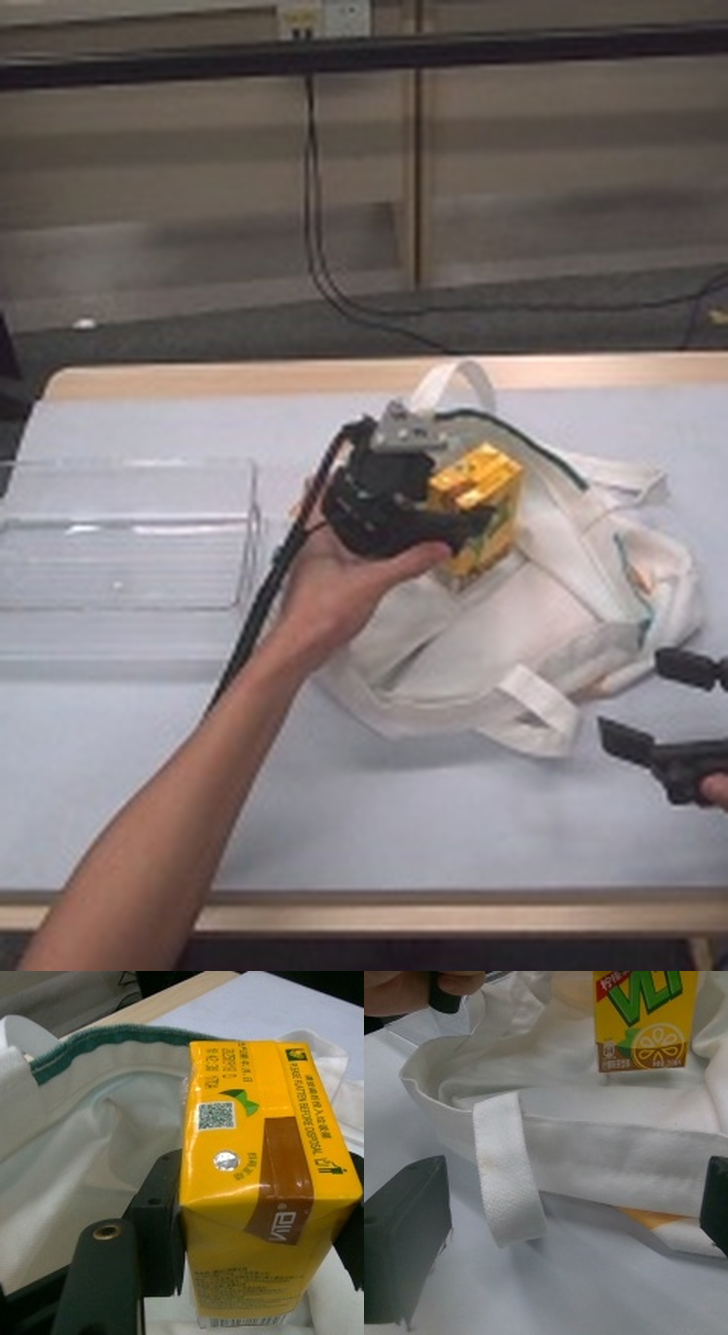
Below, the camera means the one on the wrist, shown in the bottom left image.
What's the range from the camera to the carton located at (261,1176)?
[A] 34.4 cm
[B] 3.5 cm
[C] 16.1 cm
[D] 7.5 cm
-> [D]
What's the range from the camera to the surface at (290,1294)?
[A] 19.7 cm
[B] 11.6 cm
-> [B]
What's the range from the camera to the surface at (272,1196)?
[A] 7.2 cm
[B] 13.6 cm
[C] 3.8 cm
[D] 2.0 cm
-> [A]
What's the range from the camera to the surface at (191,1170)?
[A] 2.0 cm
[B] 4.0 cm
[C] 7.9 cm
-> [C]
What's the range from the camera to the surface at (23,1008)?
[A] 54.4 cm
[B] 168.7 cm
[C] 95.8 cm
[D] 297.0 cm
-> [B]
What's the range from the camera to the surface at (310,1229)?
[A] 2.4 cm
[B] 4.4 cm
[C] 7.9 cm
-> [C]
